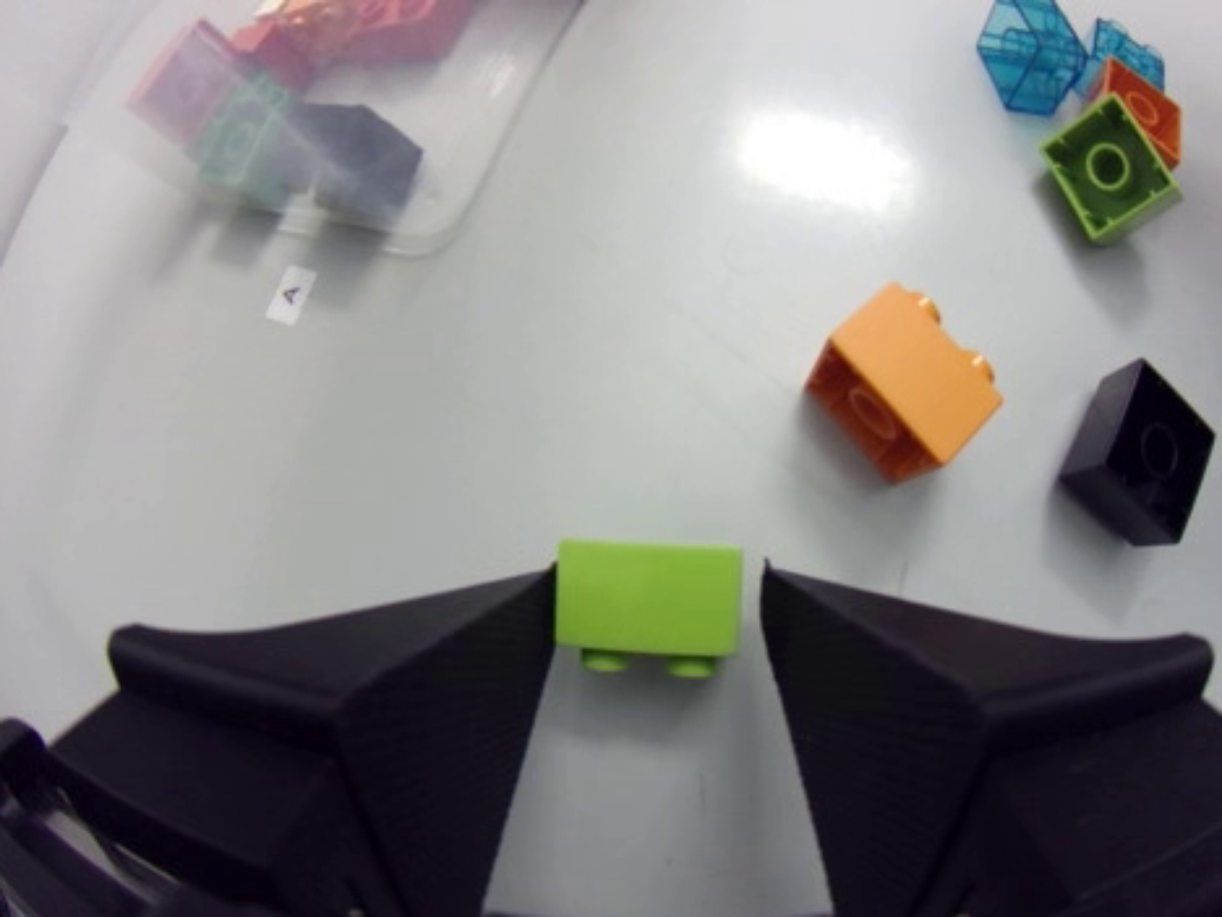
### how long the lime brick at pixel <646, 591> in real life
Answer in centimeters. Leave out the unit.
3.0

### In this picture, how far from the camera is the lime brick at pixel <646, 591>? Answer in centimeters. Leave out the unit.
9.1

